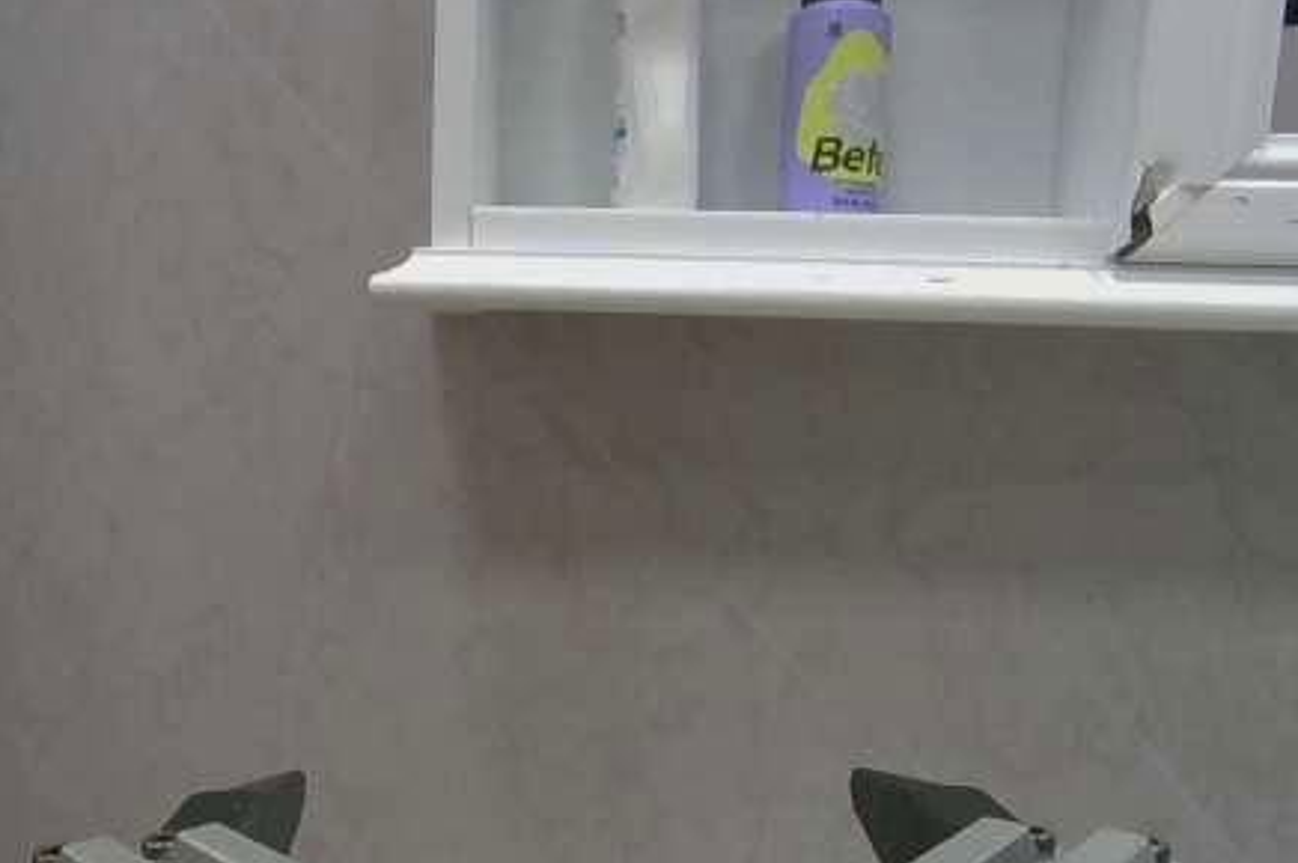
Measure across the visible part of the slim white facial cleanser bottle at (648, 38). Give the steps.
Physical span ~ 3.5 cm
Endpoints: (617, 38), (698, 38)
Span in pixels = 698 - 617 = 81 px
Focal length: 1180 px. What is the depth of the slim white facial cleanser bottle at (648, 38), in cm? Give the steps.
Depth = focal length * physical span / span in pixels = 1180 * 3.5 / 81 = 51.0 cm
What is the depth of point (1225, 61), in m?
0.433
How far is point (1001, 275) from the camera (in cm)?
45.2
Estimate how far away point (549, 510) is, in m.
0.600
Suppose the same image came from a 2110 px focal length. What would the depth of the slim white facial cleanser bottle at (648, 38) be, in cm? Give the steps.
Depth = focal length * physical span / span in pixels = 2110 * 3.5 / 81 = 91.2 cm
